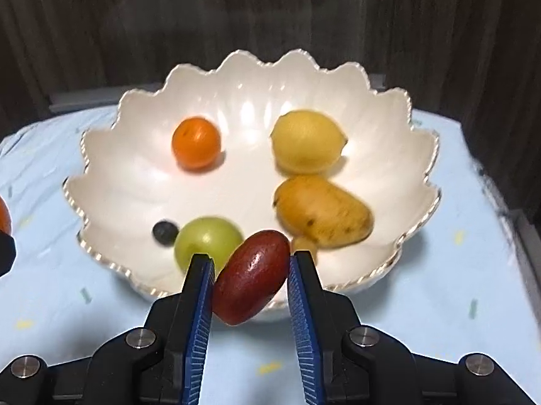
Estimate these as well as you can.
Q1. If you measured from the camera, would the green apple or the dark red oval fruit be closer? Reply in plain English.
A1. The dark red oval fruit, by the look of it.

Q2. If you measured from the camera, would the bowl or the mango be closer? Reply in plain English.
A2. The mango, by the look of it.

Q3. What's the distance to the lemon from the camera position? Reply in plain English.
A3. It's 0.310 m away.

